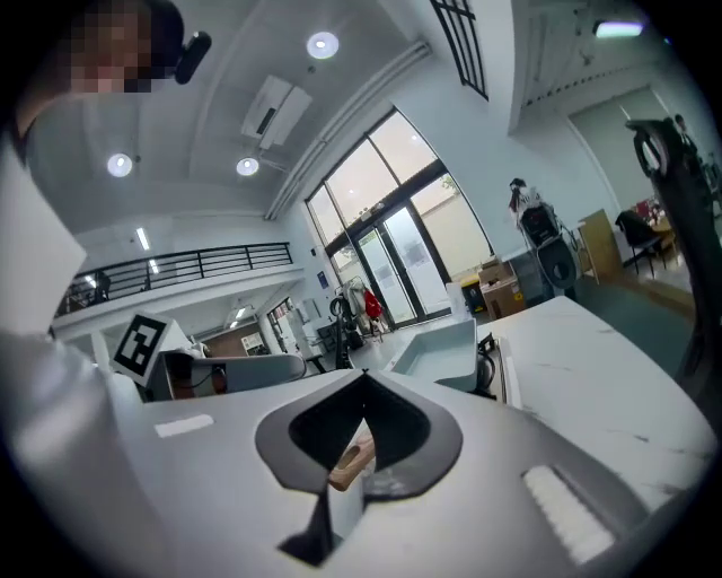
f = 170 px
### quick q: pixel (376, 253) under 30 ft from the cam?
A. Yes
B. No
A.

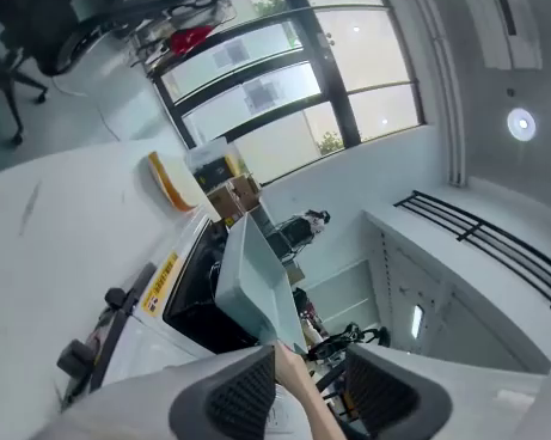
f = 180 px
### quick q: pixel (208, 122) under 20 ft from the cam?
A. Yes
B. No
A.

